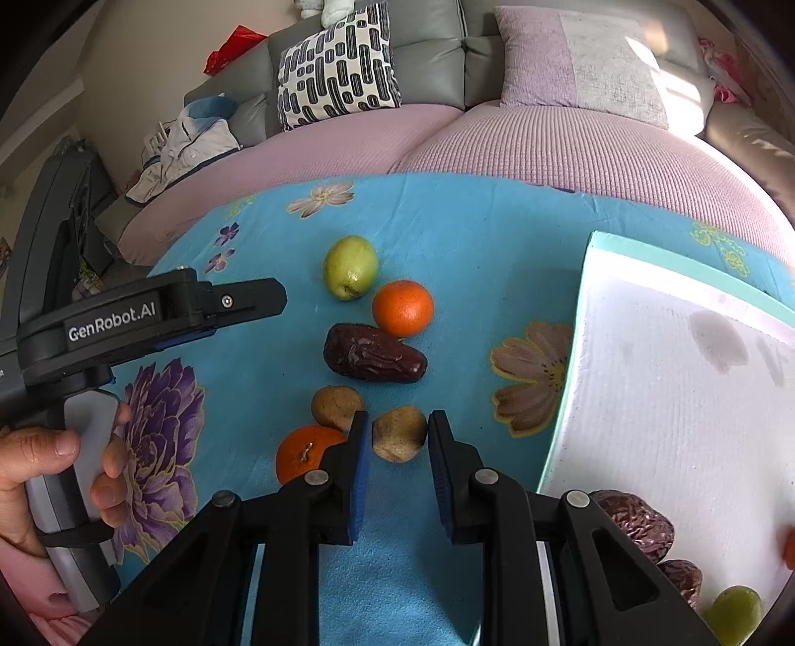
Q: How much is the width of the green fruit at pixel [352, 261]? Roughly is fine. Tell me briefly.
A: Something like 4 centimetres.
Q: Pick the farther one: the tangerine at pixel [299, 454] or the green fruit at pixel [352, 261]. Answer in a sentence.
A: The green fruit is more distant.
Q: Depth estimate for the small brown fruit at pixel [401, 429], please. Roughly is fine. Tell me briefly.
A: Looks like 12 centimetres.
